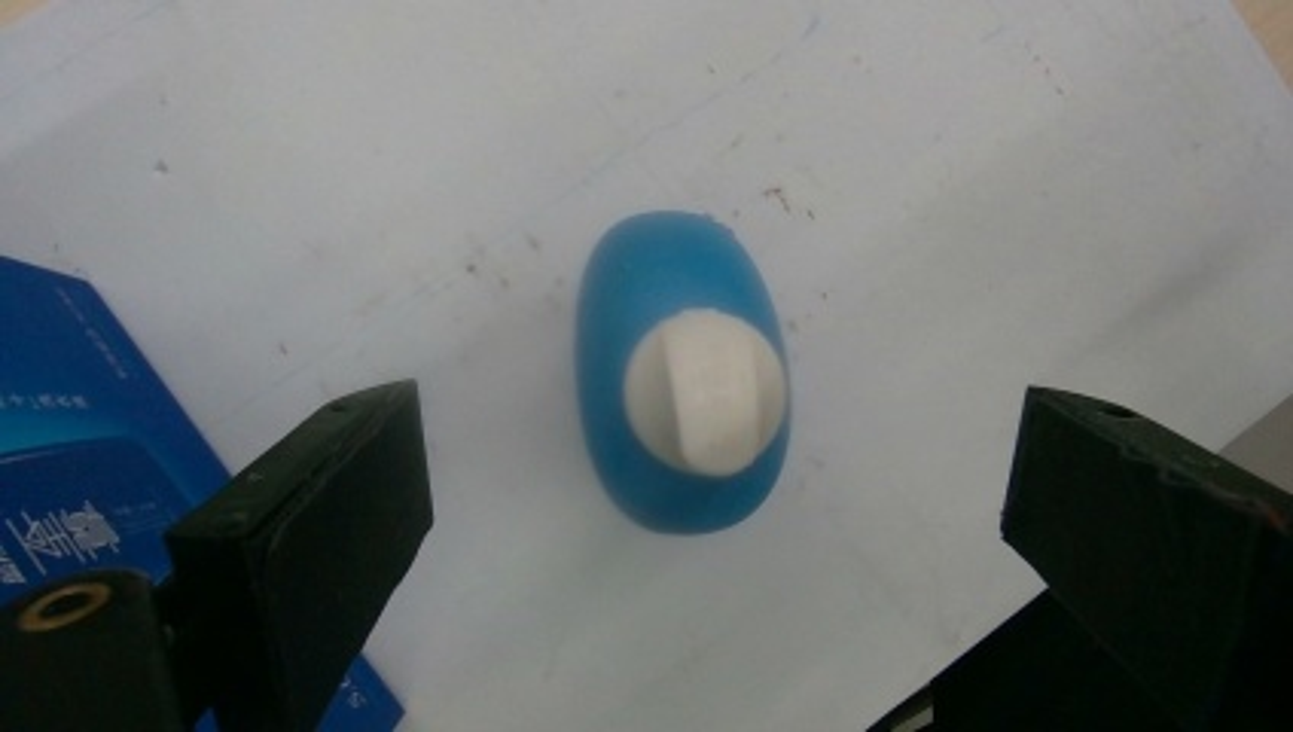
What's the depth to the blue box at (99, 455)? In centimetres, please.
The blue box at (99, 455) sits about 22.9 cm away.
